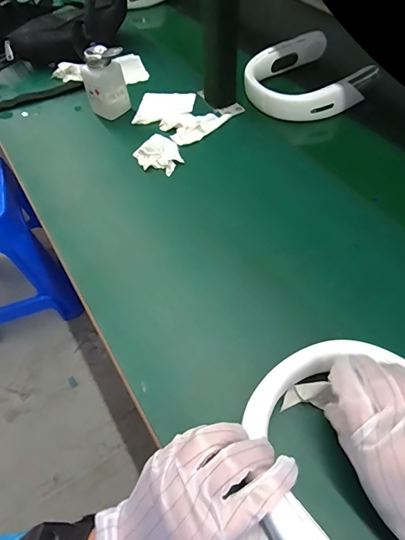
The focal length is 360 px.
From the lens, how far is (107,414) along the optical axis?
42.86 inches

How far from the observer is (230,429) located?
0.283 m

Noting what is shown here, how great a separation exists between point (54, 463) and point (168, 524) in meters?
0.918

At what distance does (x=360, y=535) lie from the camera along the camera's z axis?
297 millimetres

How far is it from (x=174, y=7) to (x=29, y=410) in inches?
47.90

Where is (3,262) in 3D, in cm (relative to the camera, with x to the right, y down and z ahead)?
(-78.6, -3.0, 143.7)

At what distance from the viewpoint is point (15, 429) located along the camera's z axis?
1.072 meters

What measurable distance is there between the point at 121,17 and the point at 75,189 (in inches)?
17.73

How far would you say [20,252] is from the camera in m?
1.020

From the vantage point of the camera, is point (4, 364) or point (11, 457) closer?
point (11, 457)

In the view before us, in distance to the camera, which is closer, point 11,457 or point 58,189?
point 58,189

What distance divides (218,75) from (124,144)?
19.6 centimetres

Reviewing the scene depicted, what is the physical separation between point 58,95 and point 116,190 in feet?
0.956

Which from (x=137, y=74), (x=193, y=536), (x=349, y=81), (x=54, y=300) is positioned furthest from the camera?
(x=54, y=300)

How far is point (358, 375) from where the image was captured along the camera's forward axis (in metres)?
0.282

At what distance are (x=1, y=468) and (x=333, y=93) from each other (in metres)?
1.212

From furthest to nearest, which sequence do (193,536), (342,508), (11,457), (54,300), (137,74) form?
(54,300) > (11,457) > (137,74) > (342,508) > (193,536)

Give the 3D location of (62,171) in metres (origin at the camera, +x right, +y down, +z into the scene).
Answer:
(-0.227, -0.160, 0.587)

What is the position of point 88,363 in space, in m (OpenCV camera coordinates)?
(-0.371, 0.303, 1.177)

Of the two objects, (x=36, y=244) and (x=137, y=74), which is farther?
(x=36, y=244)

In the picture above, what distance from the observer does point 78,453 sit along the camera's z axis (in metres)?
1.015

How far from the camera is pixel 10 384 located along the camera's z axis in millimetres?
1146

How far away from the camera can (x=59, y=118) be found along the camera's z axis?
659mm
